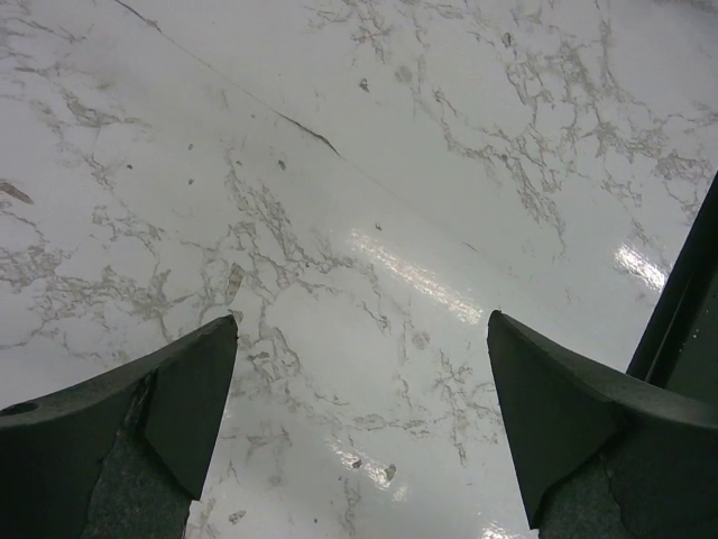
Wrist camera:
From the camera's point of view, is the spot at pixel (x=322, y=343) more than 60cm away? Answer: nope
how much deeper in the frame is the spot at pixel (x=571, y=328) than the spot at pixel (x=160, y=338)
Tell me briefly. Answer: About 7.3cm.
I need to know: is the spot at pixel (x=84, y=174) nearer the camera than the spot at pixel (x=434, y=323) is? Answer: yep
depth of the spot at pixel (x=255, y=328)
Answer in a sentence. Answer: It's roughly 28.8cm from the lens.
